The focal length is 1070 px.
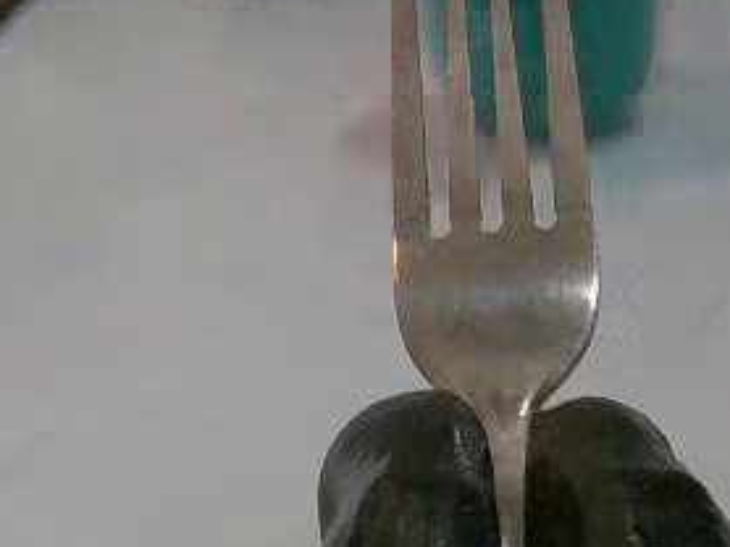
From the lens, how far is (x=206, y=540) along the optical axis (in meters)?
0.199

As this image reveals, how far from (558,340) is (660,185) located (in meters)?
0.219

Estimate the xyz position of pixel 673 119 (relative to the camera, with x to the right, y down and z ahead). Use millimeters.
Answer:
(106, -53, 371)

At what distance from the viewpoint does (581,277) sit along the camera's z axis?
0.119 metres

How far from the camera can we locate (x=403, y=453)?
0.272 ft

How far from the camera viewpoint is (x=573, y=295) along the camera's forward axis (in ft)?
0.387

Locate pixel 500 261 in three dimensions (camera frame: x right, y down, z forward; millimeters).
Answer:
(15, -1, 121)

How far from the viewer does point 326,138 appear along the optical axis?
395mm

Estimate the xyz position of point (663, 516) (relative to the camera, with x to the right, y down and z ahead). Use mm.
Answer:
(20, 16, 70)

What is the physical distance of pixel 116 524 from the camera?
0.206 meters

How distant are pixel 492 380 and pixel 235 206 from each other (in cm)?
24.5

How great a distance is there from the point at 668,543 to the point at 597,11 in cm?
29.1

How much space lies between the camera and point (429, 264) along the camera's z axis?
122mm

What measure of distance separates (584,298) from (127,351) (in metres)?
0.174

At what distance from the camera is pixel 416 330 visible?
11.7 centimetres

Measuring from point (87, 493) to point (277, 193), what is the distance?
0.156 metres

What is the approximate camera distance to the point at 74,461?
22.7cm
